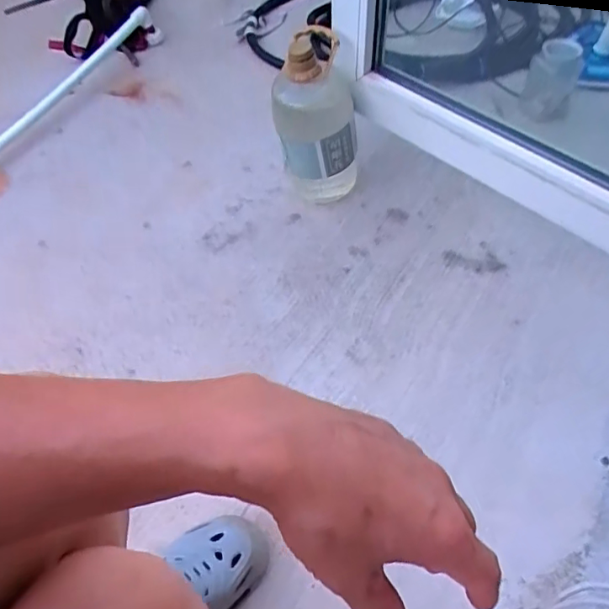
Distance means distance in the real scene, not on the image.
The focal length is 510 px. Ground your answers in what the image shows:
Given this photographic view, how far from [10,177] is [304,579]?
96.5 cm

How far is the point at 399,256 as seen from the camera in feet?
3.109

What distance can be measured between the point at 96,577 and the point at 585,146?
127.8cm

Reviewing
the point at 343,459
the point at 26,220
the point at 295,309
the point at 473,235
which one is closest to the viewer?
the point at 343,459

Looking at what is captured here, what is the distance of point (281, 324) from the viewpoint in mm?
881

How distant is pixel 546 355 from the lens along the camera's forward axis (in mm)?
819

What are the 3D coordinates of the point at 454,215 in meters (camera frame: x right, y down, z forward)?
(0.300, -0.178, 1.019)

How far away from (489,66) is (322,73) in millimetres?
685

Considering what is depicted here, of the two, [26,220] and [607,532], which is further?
[26,220]

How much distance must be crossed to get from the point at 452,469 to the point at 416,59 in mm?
825

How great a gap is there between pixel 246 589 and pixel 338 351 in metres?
0.374

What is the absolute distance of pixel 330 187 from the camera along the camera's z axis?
1.003m

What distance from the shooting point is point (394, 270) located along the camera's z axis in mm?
933

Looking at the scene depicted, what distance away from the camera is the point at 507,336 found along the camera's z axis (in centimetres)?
84.3

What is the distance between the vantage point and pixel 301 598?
0.656 metres

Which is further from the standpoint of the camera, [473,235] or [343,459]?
[473,235]

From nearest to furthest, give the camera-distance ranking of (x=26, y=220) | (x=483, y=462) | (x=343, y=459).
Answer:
(x=343, y=459)
(x=483, y=462)
(x=26, y=220)

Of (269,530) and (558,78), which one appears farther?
(558,78)

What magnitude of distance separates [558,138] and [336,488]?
1227 mm

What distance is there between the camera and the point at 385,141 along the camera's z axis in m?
1.040

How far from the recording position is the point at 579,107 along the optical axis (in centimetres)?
114.7

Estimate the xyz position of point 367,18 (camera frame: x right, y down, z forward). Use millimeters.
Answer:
(105, -480, 853)

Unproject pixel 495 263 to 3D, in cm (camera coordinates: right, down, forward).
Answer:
(34.9, -7.4, 92.8)
